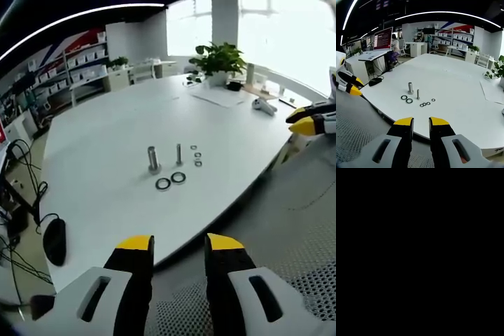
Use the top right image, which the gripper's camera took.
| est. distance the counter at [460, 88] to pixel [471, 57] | 2.7 meters |
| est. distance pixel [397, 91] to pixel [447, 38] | 5.4 meters |
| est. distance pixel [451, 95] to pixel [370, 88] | 0.5 meters |
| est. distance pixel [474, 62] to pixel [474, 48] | 0.7 meters |
